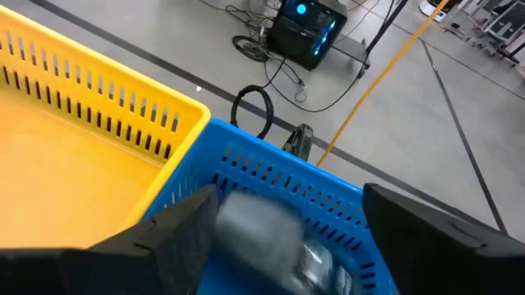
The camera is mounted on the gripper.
fingers to the blue bin near (x=271, y=164) forward along the gripper's axis: 5.3 centimeters
the blue bin near (x=271, y=164) offset from gripper (L/R): 0.6 centimeters to the left
